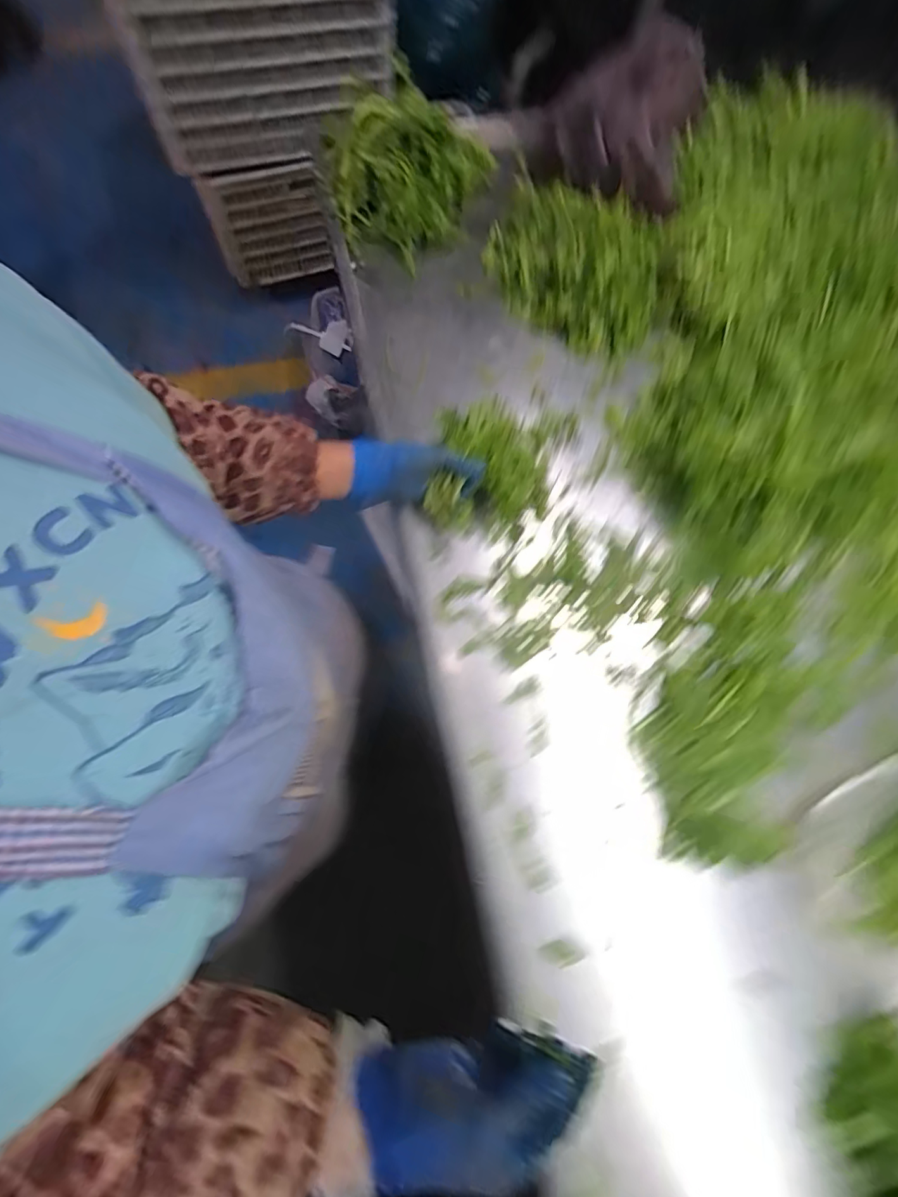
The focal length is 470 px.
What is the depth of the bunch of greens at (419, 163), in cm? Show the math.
Edges: (339, 115), (453, 242)
True size ~ 25.2 cm
Apparent size = sqrt((453 - 339)**2 + (242 - 115)**2) = 171 px
Depth = focal length * true size / apparent size = 470 * 25.2 / 171 = 69.3 cm
